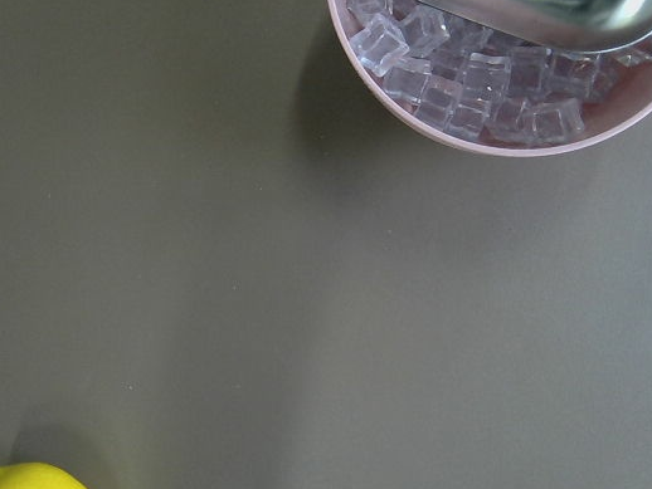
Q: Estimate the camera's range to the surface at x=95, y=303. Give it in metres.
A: Depth: 0.388 m.
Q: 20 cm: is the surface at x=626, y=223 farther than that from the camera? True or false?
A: True
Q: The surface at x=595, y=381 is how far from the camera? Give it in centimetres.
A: I'd estimate 37.4 cm.
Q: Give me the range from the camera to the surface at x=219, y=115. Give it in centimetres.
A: That's 38.8 cm.
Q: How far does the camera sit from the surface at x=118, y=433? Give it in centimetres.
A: 38.6 cm or so.
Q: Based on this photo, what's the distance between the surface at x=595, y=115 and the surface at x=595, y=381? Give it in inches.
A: They're about 6.7 in apart.
